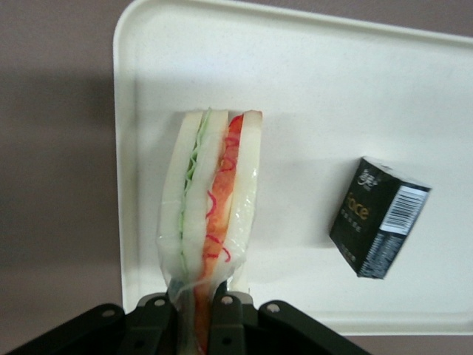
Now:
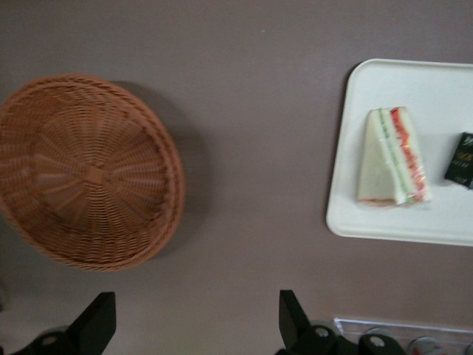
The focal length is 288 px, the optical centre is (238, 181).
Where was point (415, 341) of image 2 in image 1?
out of view
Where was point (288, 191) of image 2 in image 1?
[45, 265]
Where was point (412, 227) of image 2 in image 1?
hidden
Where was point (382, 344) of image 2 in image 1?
on the gripper
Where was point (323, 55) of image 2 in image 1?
out of view
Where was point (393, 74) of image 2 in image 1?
[222, 33]
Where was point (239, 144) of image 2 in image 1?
out of view
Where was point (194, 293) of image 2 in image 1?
out of view
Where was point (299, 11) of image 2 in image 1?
out of view
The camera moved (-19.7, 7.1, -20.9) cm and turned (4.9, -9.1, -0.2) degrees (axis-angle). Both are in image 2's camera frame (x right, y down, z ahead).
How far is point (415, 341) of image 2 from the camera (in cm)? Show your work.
Match in image 1: out of view, so can't triangulate
Depth ≈ 51.1 cm
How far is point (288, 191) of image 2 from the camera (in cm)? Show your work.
Match in image 1: (45, 265)
Lens distortion: small
Without the rotation = (45, 265) rotated by (-4.9, 9.1, 0.2) degrees = (101, 283)
Parallax in x = 101 − 288 = -187 px
Pixels from centre = 101 − 238 = -137 px
Depth = (focal length × move right − pixels from centre × move ahead) ÷ parallax = (288 × (-19.7) − (-137) × (-20.9)) ÷ (-187) = (-5673.6 − 2863.3) ÷ (-187) = -8536.9 ÷ (-187) = 45.7 cm
